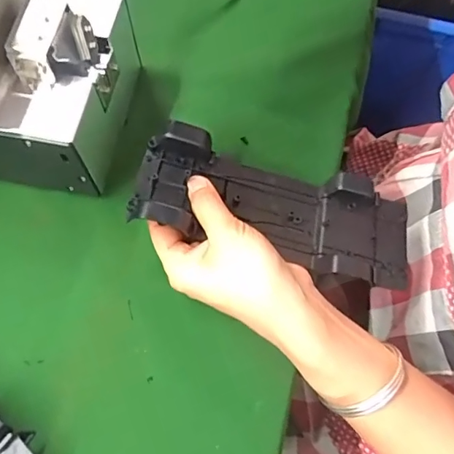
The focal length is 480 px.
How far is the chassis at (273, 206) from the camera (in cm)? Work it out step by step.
Edge pixels: (140, 167), (405, 246)
True size ~ 19.1 cm
Size in pixels = sqrt((405 - 140)**2 + (246 - 167)**2) = 277 px
Depth = focal length * true size / size in pixels = 480 * 19.1 / 277 = 33.1 cm
